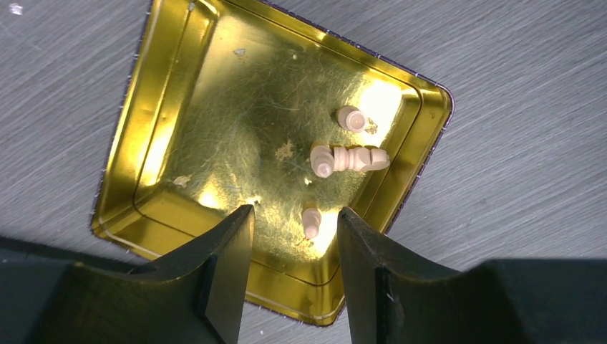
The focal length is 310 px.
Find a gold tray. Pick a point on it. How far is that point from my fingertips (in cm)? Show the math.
Where the fingertips would meet: at (293, 213), depth: about 14.9 cm
Gold tray: at (247, 75), depth: about 21.2 cm
Ahead = object depth - fingertip depth = 21.2 - 14.9 = 6.3 cm
Right of the fingertips: about -3.3 cm
Down from the fingertips: about -8.7 cm
Straight-line distance = sqrt(ahead^2 + right^2 + down^2) = sqrt(6.3^2 + (-3.3)^2 + (-8.7)^2) = 11.2 cm
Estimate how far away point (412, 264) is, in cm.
7.8
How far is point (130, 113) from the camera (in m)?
0.181
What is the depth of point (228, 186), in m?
0.233
